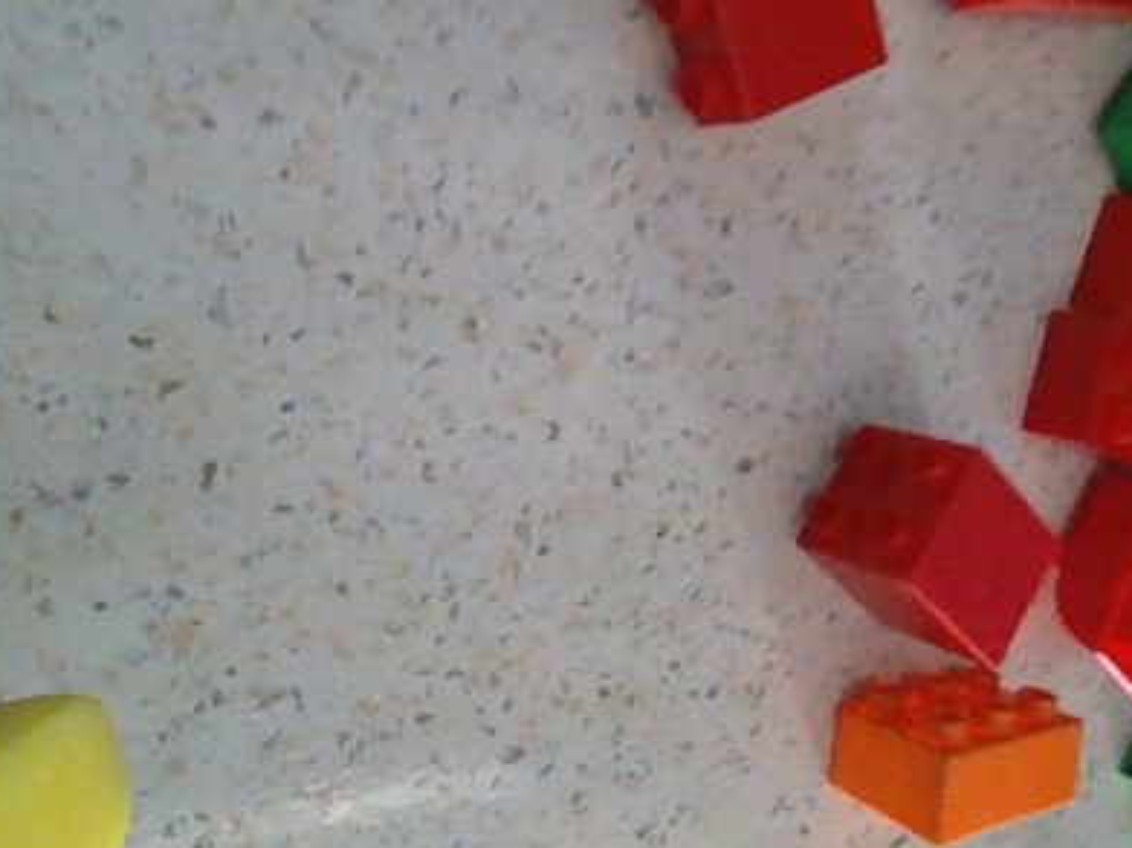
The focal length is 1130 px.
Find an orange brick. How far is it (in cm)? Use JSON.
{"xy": [951, 753], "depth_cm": 22.8}
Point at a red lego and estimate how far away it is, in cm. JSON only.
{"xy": [768, 15], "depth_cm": 19.9}
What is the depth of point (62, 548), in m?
0.15
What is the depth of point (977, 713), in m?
0.24
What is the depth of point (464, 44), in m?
0.18
